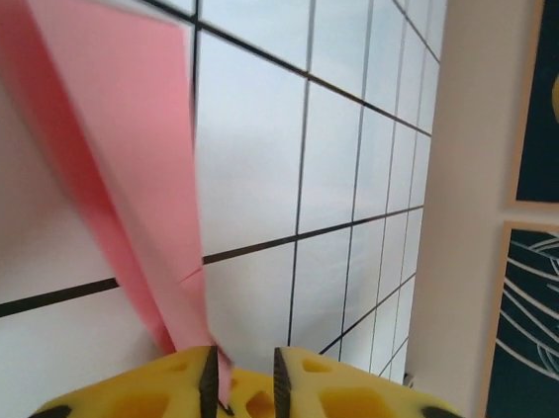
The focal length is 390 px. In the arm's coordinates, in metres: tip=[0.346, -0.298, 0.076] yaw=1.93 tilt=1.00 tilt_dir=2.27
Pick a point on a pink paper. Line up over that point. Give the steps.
Pink paper: at (94, 71)
Going straight down, the gripper lands at: (82, 304)
Gap right in the picture ≈ 0.009 m
Gap up in the picture ≈ 0.076 m
Picture right, in the arm's axes = (cos(yaw), sin(yaw)) = (cos(1.93), sin(1.93)) = (-0.352, 0.936)
Picture up, in the arm's axes = (-sin(yaw), cos(yaw)) = (-0.936, -0.352)
Move = gap right * picture right + gap up * picture up = 0.009 * (-0.352, 0.936) + 0.076 * (-0.936, -0.352) = (-0.074, -0.018) m
Goal = tip + move = (0.346, -0.298) + (-0.074, -0.018) = (0.272, -0.316) m
Distance to move = sqrt((-0.074)^2 + (-0.018)^2) = 0.076 m
Lined up before the move (within 0.02 m)? 0.076 >= 0.02, so no
